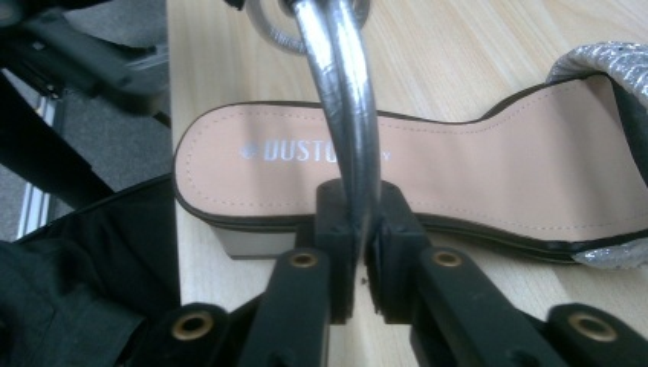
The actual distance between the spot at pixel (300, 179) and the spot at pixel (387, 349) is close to 84 mm.
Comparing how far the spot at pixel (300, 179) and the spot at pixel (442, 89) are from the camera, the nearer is the spot at pixel (300, 179).
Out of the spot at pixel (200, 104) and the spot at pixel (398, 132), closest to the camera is the spot at pixel (398, 132).
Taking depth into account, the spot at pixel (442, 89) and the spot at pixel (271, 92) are 100 mm apart.
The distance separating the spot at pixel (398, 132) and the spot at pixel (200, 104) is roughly 127 mm.
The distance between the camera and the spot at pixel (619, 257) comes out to 131 mm.
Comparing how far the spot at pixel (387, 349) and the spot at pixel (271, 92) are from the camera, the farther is the spot at pixel (271, 92).
